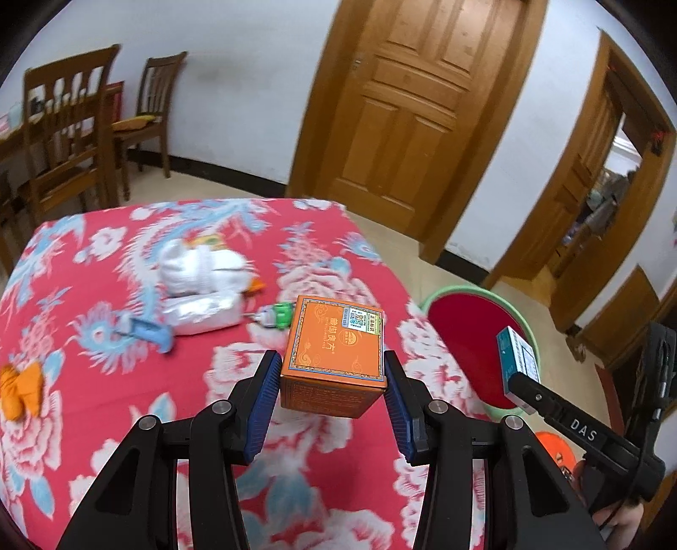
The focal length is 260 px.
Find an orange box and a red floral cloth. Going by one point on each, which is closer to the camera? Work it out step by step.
Orange box: pixel (332, 365), depth ~ 10.4 cm
Red floral cloth: pixel (328, 482), depth ~ 15.3 cm
Depths: 10.4 < 15.3
Answer: orange box
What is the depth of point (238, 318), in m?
0.22
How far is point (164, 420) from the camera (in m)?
0.15
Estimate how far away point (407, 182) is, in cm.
144.1
